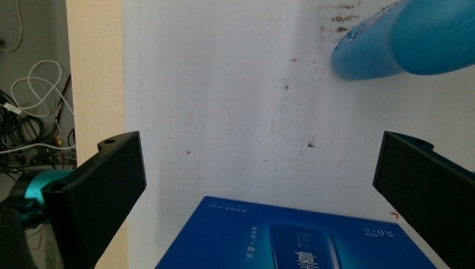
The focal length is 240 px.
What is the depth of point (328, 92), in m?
0.28
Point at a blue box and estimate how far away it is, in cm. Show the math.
Location: (238, 234)
Edges: (179, 233), (404, 233)
Span in pixels = 404 − 179 = 225 px
Real span ≈ 25.3 cm
Depth = focal length × real span / span in pixels = 240 × 25.3 / 225 = 27.0 cm
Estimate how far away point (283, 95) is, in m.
0.29
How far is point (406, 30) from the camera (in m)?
0.12
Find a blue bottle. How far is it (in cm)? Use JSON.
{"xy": [415, 39], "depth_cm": 12.1}
